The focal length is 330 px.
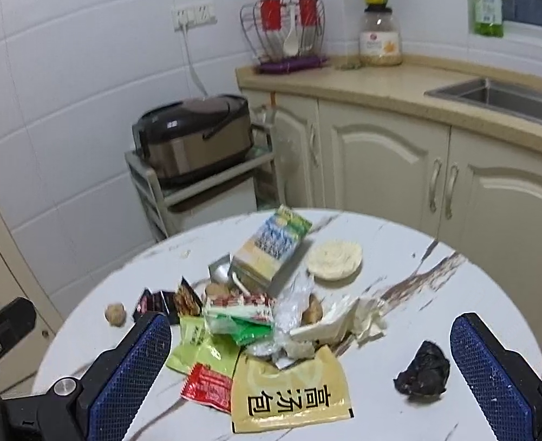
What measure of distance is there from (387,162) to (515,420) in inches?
32.29

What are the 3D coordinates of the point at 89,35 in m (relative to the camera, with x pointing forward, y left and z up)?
(0.847, 0.607, 0.591)

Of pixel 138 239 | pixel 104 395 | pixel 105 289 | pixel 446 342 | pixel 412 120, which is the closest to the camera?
pixel 104 395

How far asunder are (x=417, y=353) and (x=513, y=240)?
0.534 meters

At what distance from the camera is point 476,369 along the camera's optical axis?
0.251ft

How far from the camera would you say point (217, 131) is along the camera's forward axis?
91.6 centimetres

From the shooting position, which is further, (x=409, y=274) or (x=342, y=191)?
(x=342, y=191)

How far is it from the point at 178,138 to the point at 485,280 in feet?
2.634

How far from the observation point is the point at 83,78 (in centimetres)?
90.0

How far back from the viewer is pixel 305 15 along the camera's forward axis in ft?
3.608

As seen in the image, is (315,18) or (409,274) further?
(315,18)

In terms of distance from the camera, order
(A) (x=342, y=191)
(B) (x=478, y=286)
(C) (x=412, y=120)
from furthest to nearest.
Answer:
1. (A) (x=342, y=191)
2. (C) (x=412, y=120)
3. (B) (x=478, y=286)

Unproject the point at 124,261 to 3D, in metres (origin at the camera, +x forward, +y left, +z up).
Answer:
(1.232, 0.585, -0.159)

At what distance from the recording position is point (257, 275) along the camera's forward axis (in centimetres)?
35.0

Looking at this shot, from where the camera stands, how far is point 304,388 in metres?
0.254

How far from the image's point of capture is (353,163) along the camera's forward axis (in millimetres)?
922

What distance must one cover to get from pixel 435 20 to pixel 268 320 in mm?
1243

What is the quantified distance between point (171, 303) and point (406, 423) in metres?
0.277

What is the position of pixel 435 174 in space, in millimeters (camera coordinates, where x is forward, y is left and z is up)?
(705, -380, 109)

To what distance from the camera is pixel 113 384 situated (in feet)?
0.232

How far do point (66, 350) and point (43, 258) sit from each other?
36.10 inches

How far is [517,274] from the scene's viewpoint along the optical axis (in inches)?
24.11

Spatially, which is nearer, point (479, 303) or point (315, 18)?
point (479, 303)
